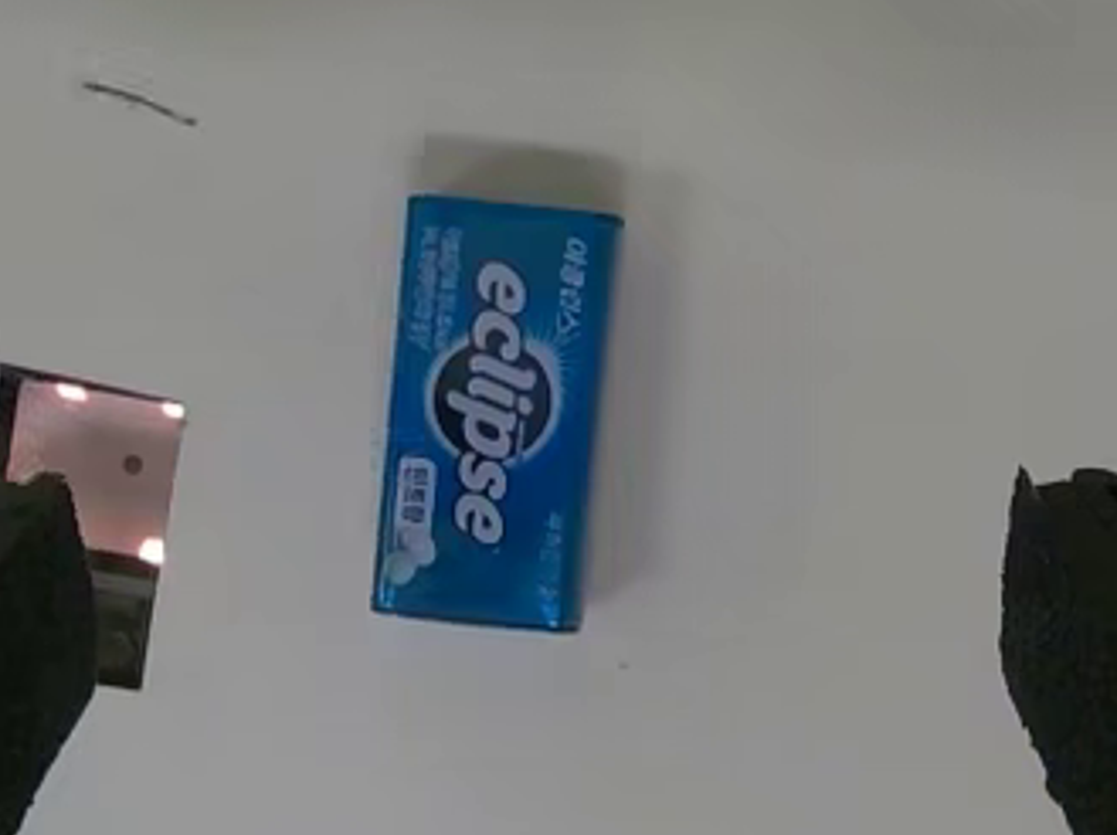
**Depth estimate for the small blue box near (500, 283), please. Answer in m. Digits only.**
0.238

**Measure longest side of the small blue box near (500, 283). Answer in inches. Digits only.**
3.0

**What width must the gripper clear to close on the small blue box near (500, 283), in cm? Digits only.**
3.7

